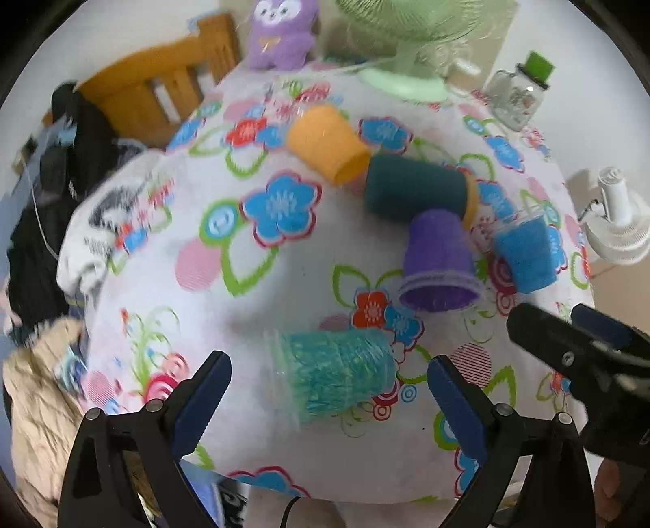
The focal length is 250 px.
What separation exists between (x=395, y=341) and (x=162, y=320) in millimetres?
230

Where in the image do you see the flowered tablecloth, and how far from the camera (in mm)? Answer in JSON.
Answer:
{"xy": [284, 284], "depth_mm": 227}

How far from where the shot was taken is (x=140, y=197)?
0.847 ft

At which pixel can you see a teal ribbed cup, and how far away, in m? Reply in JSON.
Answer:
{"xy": [336, 376], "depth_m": 0.145}

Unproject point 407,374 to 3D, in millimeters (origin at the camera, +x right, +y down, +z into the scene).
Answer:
(71, 81, 204)

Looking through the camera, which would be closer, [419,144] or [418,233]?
[418,233]

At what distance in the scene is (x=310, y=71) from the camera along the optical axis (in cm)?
34.5

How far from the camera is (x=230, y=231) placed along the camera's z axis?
0.795ft

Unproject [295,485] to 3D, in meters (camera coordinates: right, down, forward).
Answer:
(-0.029, 0.185, 0.172)

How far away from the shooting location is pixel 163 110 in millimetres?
504

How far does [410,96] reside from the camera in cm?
31.6

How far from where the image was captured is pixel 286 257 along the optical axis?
23.5 cm

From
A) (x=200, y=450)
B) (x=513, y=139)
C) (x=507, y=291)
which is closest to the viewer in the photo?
(x=200, y=450)

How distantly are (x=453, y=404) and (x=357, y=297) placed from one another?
0.149 meters

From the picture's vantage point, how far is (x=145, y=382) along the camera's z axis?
19.4 cm

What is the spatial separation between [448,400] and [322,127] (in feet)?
0.792

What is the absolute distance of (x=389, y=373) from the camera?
0.159 metres

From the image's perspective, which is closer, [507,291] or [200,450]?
[200,450]

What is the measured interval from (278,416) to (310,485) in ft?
0.254
